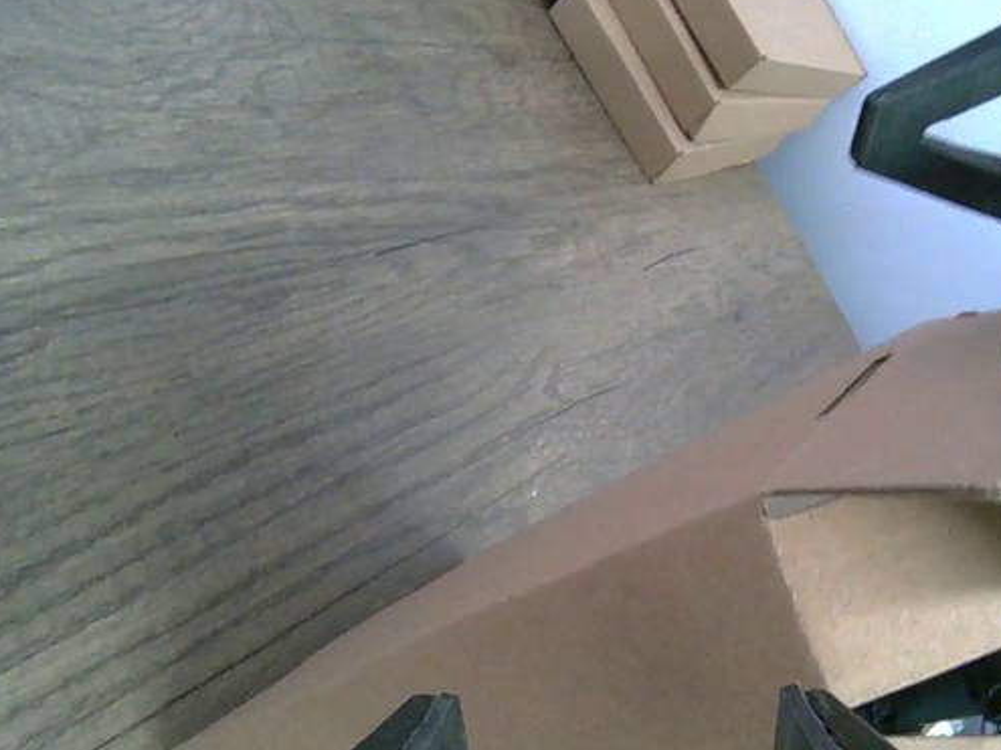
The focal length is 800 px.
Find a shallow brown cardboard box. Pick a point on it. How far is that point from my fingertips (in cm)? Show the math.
Where the fingertips would meet: at (621, 738), depth ≈ 9.5 cm
Shallow brown cardboard box: at (615, 69), depth ≈ 52.1 cm
Forward = object depth - fingertip depth = 52.1 - 9.5 = 42.6 cm
Right of the fingertips ≈ -0.1 cm
Down from the fingertips ≈ -28.6 cm
Straight-line distance = √(forward² + right² + down²) = √(42.6² + (-0.1)² + (-28.6)²) = 51.3 cm
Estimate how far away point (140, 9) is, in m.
0.319
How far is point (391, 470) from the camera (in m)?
0.319
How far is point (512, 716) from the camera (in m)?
0.160
